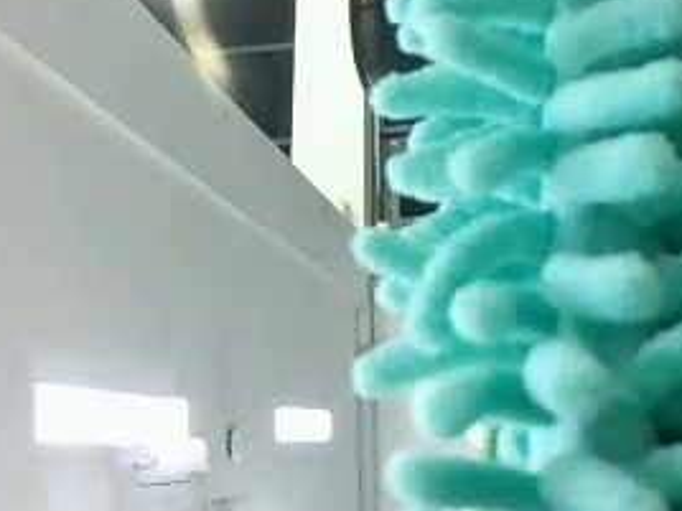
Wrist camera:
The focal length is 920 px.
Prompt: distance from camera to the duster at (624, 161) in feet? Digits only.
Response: 0.4

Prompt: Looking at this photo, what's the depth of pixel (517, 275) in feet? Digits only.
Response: 0.4

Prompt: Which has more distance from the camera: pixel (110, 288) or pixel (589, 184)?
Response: pixel (110, 288)

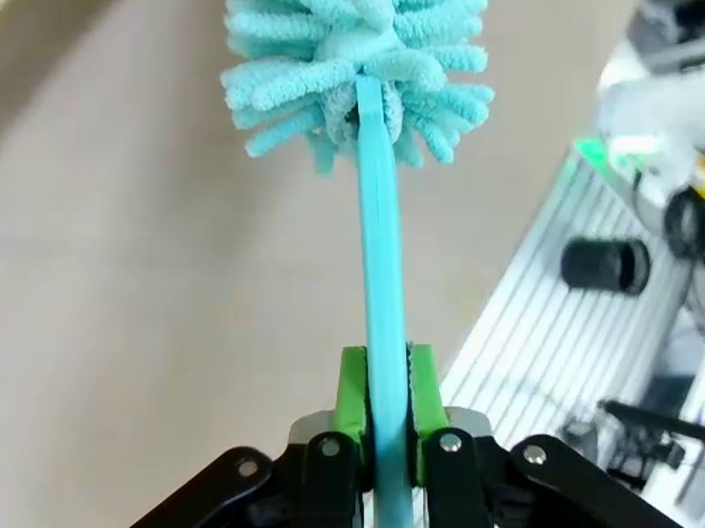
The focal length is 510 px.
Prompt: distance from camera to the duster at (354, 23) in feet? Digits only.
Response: 0.4

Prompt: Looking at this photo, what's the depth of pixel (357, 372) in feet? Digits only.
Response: 0.4

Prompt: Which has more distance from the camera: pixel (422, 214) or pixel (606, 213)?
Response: pixel (606, 213)

